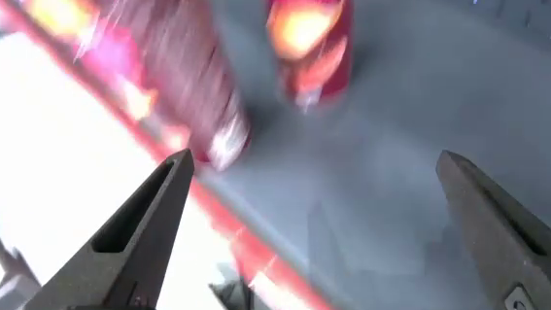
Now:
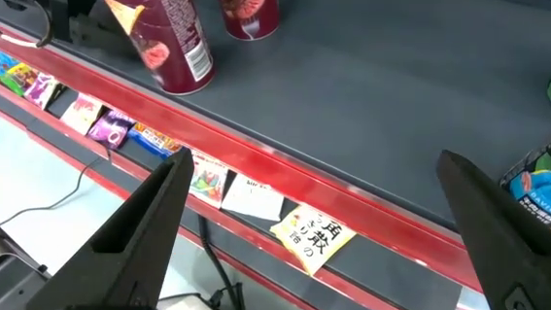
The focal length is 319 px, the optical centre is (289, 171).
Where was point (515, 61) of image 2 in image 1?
out of view
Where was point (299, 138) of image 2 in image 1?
[345, 285]
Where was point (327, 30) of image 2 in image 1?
[410, 106]
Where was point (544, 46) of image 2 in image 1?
out of view
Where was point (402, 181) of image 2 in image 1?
out of view
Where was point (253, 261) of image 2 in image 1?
hidden
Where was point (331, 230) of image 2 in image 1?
hidden
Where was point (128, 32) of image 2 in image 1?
[136, 115]
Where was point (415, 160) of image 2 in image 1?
out of view
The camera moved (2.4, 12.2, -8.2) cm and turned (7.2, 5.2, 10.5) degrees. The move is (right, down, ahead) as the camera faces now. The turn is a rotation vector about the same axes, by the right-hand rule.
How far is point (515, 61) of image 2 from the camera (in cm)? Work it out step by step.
Same point in image 1: out of view, so can't triangulate
Estimated depth ≈ 31.5 cm
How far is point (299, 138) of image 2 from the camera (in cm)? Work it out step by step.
Same point in image 1: (345, 285)
Lens distortion: small
Without the rotation = (345, 285) rotated by (-7.2, -5.2, -10.5) degrees = (342, 320)
Disparity in y = 320 - 138 = 182 px
Pixels from centre = 320 - 171 = 149 px
Depth = (focal length * move down - pixels from centre * move ahead) / disparity = (319 * 12.2 - 149 * (-8.2)) / 182 = (3891.8 - (-1221.8)) / 182 = 5113.6 / 182 = 28.1 cm
